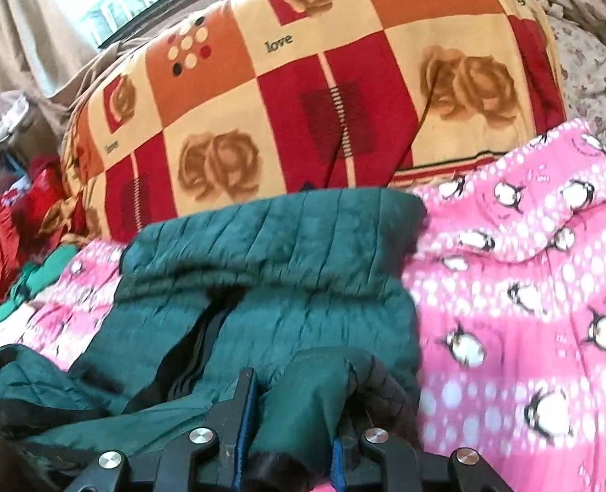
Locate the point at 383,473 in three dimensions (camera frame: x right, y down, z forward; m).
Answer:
(0.021, 0.054, 0.056)

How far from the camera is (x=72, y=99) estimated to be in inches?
29.21

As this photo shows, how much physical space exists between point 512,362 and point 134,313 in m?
0.472

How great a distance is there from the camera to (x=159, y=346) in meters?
0.310

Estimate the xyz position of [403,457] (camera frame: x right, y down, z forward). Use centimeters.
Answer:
(2.7, 5.2, 6.0)

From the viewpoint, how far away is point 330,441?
0.074 meters

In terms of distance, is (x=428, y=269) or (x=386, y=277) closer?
(x=386, y=277)

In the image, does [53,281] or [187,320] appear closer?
[187,320]

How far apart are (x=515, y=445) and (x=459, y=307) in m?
0.157

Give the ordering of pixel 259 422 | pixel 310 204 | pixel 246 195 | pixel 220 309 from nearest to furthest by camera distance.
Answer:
pixel 259 422 → pixel 220 309 → pixel 310 204 → pixel 246 195

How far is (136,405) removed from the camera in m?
0.235

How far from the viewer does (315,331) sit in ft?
0.902

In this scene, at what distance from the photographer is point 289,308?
0.312 meters

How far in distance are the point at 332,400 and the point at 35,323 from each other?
747mm

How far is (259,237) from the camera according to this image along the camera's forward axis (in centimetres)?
36.3

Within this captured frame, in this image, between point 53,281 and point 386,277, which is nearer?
point 386,277

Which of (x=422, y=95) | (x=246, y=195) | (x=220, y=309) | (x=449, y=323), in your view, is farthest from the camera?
(x=246, y=195)

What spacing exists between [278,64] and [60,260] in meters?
0.714

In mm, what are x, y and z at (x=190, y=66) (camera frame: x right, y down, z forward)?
(-230, -408, 547)

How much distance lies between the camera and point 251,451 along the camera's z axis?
2.72 inches

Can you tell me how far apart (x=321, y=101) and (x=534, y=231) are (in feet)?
1.306

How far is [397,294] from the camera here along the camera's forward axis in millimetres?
277

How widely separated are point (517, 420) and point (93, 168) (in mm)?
1041
